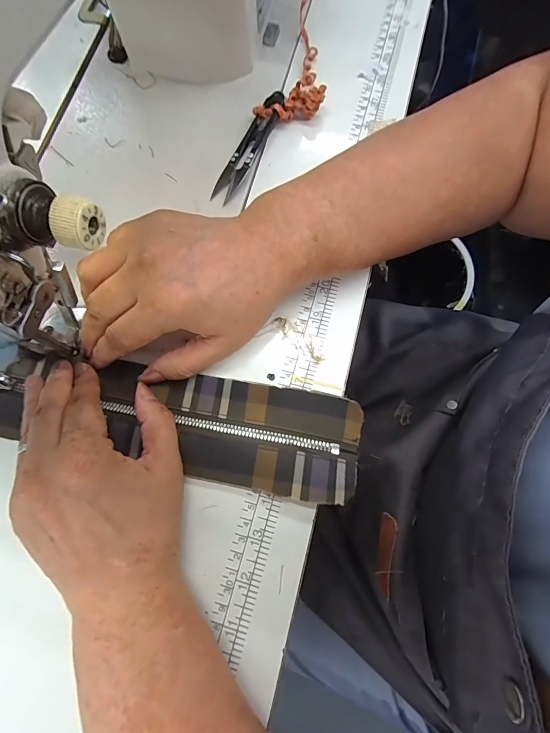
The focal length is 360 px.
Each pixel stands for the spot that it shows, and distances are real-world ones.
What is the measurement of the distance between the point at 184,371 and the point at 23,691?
207 millimetres

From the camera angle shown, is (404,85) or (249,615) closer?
(249,615)

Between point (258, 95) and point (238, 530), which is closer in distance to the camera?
point (238, 530)

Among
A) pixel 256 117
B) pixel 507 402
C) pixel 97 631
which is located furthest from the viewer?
pixel 256 117

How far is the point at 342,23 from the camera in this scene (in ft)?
1.125

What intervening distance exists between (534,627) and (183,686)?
163 millimetres

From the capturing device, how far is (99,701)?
16.4cm

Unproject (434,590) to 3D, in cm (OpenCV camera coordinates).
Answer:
(12.6, 17.7, 28.5)

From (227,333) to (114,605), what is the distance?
0.502ft

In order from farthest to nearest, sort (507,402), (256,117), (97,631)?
(256,117) → (507,402) → (97,631)

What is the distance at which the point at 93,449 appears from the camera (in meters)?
0.188

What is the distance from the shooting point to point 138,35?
296 millimetres

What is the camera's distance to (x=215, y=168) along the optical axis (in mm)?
295

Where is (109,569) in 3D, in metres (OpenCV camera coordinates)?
(-0.083, 0.102, 0.180)

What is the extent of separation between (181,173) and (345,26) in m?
0.222

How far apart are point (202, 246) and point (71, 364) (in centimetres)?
12.5

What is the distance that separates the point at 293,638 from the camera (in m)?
0.370

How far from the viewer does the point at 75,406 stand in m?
0.211

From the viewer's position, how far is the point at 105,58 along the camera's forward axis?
321 mm

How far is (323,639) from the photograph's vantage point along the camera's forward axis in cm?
36.2

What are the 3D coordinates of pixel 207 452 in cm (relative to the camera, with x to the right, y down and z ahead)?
(-4.4, 5.6, 23.6)

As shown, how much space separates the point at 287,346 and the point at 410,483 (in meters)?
0.158

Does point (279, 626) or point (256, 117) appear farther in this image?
point (256, 117)
